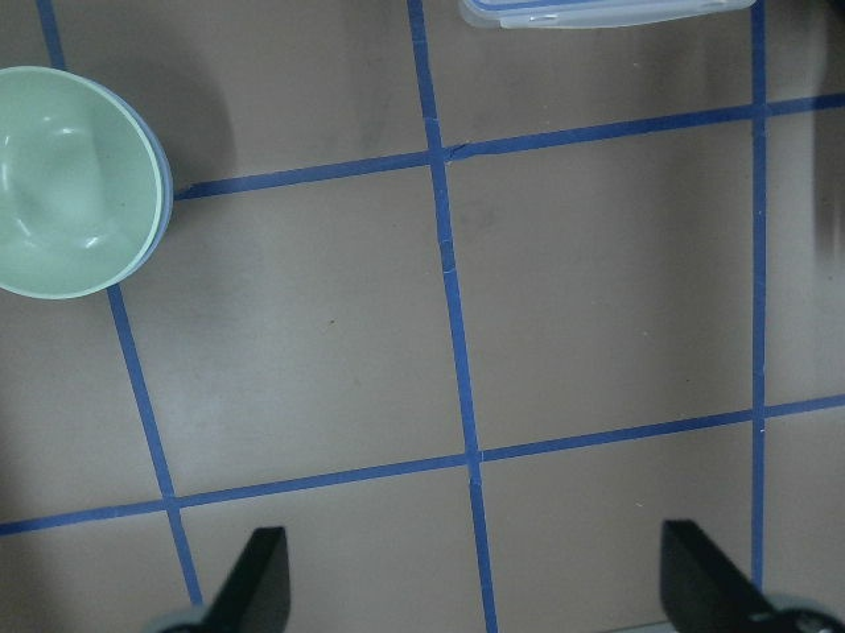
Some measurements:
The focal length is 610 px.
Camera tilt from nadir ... 14 degrees
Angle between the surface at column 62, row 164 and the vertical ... 83 degrees
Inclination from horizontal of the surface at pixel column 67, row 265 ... 70 degrees
